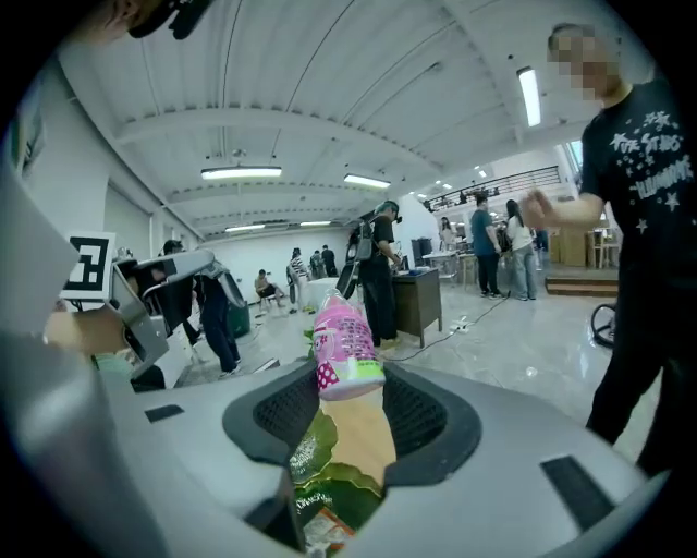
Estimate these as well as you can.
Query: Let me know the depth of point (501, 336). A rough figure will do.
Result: 1.3 m
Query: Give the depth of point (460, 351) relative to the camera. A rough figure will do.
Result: 1.3 m
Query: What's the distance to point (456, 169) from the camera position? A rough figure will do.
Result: 2.9 m
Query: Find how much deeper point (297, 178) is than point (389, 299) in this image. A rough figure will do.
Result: 1.4 m
